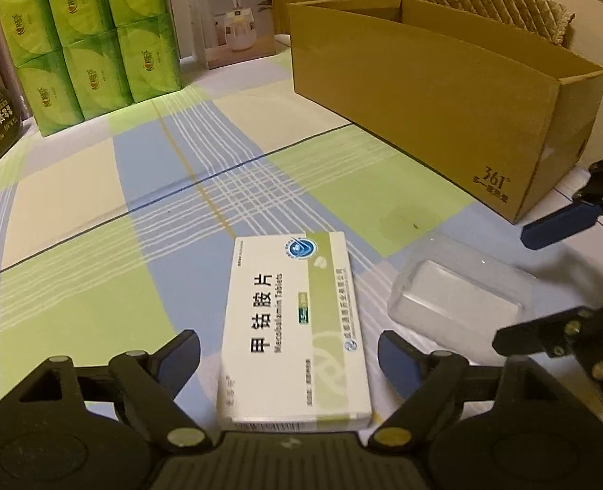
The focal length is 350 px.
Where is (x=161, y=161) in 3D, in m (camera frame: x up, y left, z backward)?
(0.082, 0.136, -0.314)

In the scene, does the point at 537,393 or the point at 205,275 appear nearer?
the point at 537,393

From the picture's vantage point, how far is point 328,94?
37.5 centimetres

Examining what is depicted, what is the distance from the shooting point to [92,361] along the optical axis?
0.168 meters

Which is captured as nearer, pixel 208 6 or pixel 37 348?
pixel 37 348

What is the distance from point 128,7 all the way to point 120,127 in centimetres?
17.6

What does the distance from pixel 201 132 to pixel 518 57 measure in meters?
0.396

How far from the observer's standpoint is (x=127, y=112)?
0.411 metres

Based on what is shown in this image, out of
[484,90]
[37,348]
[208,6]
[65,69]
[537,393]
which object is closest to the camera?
[537,393]

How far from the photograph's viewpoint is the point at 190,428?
0.061m

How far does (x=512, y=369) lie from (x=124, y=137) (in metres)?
0.416

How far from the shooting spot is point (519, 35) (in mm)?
309

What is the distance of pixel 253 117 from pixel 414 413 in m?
0.366

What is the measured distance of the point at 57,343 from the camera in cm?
17.4

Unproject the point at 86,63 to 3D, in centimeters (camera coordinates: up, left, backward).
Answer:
(25.4, 29.6, -36.9)

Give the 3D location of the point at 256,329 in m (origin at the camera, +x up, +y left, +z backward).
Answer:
(-0.042, 0.022, -0.169)

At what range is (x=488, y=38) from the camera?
1.142ft

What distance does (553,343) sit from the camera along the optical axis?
113mm

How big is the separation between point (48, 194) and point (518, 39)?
0.565 meters

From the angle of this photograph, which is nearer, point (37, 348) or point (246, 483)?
point (246, 483)

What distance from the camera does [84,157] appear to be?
32.9 centimetres

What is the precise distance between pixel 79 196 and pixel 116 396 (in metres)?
0.270

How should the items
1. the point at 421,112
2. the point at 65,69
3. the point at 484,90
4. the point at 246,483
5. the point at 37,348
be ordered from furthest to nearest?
1. the point at 65,69
2. the point at 421,112
3. the point at 484,90
4. the point at 37,348
5. the point at 246,483
